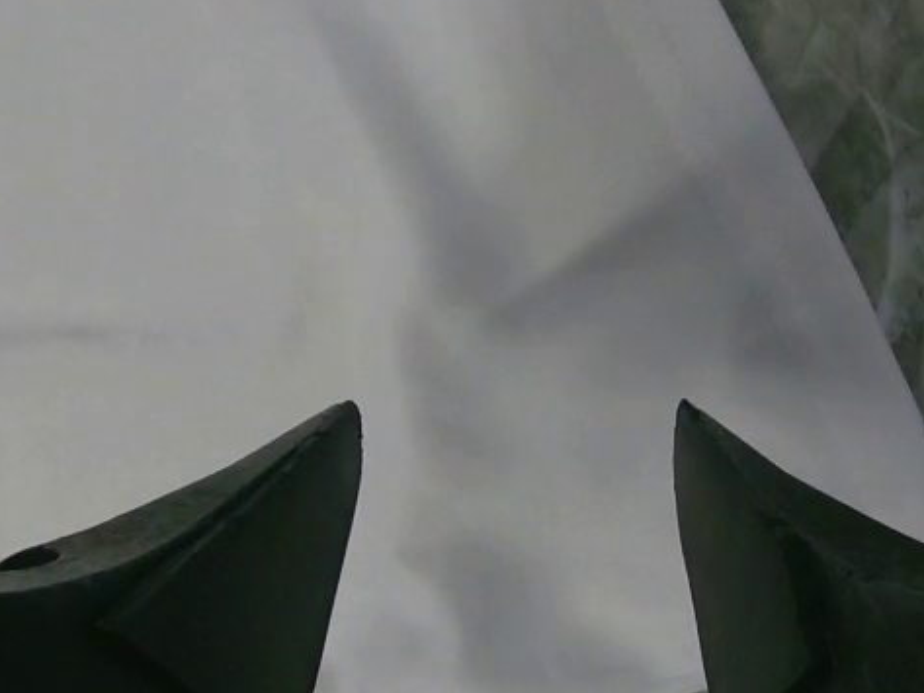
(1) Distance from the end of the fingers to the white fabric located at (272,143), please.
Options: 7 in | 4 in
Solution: 4 in
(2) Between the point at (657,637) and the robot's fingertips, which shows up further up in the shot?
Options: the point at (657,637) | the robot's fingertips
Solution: the robot's fingertips
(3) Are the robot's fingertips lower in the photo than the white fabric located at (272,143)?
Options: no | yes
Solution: yes
